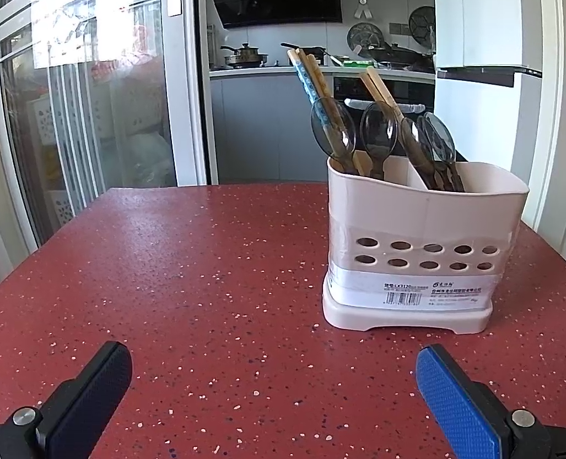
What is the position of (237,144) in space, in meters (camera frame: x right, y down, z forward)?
(-0.284, -0.543, 2.107)

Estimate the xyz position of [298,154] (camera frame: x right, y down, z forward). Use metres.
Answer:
(0.100, -0.463, 2.063)

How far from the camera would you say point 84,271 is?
1.189ft

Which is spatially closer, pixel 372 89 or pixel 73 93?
pixel 372 89

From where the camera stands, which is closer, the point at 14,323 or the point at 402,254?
the point at 402,254

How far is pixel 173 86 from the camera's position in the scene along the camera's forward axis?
1.912ft

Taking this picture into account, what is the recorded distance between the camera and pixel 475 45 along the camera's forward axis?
0.73 m

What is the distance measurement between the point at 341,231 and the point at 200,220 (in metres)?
0.29

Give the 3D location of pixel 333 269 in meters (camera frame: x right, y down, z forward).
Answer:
(0.040, 0.032, 0.269)

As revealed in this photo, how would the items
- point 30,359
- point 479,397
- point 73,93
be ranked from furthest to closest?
point 73,93 → point 30,359 → point 479,397

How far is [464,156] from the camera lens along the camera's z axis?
36.36 inches

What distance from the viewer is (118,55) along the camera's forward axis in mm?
593

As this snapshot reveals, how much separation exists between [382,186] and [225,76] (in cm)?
198.7

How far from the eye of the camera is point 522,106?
0.52 m

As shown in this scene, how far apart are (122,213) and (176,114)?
0.730 feet

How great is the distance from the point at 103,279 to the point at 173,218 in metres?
0.17

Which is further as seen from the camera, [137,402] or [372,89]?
[372,89]

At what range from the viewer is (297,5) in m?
2.02

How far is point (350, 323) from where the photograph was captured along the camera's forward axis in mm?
270

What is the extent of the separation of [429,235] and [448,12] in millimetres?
1207

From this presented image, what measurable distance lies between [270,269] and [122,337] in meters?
0.17

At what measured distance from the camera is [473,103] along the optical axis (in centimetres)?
81.4

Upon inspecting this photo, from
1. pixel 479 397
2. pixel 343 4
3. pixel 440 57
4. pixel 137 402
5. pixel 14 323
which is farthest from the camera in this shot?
pixel 343 4
